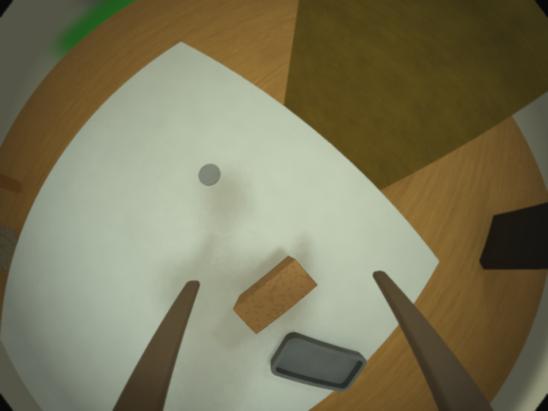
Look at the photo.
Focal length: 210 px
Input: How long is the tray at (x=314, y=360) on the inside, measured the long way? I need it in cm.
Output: ~9 cm
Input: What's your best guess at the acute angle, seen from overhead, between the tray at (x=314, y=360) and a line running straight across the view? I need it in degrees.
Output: ~27°
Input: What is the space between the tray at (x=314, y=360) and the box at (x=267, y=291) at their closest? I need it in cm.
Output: ~4 cm
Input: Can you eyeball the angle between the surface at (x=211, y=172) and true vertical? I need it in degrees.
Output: ~90°
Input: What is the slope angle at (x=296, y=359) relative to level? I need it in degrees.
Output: ~0°
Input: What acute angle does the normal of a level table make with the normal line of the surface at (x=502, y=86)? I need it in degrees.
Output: ~90°
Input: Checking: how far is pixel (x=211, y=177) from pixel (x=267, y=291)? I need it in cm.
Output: ~13 cm
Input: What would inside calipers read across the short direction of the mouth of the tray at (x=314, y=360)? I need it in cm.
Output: ~4 cm
